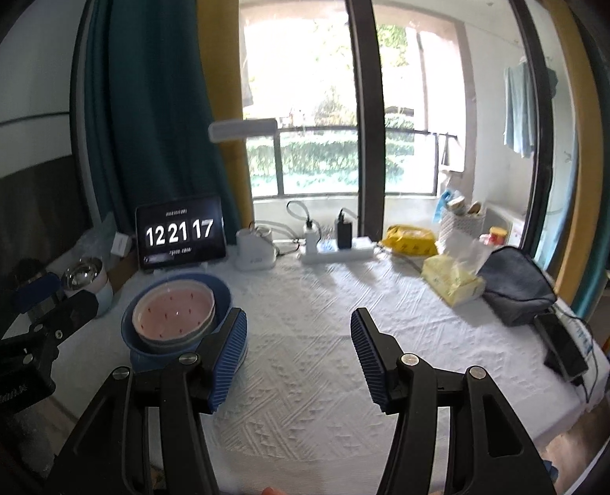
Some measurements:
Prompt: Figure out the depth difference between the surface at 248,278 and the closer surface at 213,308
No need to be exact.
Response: Around 10in.

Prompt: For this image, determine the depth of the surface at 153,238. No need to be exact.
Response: Around 21in.

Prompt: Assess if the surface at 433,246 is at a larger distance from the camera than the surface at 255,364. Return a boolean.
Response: True

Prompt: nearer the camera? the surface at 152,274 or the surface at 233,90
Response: The surface at 233,90.

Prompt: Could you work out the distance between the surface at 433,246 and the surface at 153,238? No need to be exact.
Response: Around 28in.

